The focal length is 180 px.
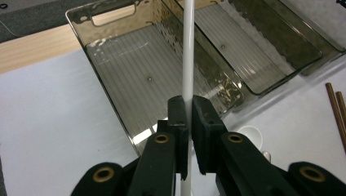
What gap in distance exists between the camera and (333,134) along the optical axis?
0.995 ft

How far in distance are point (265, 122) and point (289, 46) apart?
15.7 centimetres

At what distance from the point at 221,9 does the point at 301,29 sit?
0.18 meters

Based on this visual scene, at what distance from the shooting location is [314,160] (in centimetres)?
28.1

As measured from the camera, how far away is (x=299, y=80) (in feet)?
1.14

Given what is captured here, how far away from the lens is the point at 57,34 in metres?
0.37

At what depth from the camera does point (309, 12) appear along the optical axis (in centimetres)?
41.9

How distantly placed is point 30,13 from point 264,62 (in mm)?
1569

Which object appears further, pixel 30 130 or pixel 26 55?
pixel 26 55

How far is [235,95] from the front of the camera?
247mm

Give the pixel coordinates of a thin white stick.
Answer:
(188, 49)

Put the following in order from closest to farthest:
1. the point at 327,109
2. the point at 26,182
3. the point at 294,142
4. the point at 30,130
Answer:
the point at 26,182, the point at 30,130, the point at 294,142, the point at 327,109

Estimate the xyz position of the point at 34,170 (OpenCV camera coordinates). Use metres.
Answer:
(-0.191, 0.101, 0.243)

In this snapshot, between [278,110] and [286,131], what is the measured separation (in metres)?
0.04

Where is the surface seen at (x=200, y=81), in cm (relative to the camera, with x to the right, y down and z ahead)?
(5.0, -2.9, 31.4)

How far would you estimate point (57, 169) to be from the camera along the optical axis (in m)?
0.25

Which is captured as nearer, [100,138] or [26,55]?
[100,138]

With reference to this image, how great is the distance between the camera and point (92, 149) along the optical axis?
0.26 m
